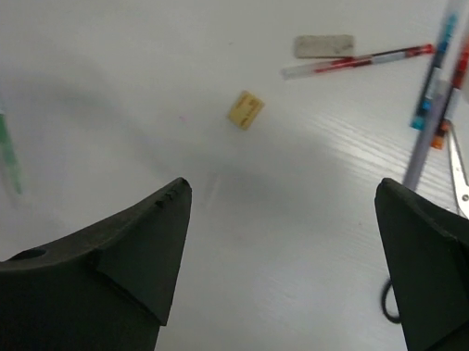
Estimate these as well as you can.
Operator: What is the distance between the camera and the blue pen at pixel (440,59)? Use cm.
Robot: The blue pen at pixel (440,59) sits about 34.1 cm away.
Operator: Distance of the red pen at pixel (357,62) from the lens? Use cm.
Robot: Its depth is about 34.4 cm.
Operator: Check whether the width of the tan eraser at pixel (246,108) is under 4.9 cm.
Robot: Yes
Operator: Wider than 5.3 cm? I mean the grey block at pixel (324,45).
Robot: No
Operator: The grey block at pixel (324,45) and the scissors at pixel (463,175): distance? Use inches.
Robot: Just about 7.0 in.
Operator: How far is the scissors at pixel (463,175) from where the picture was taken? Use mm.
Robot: 336 mm.
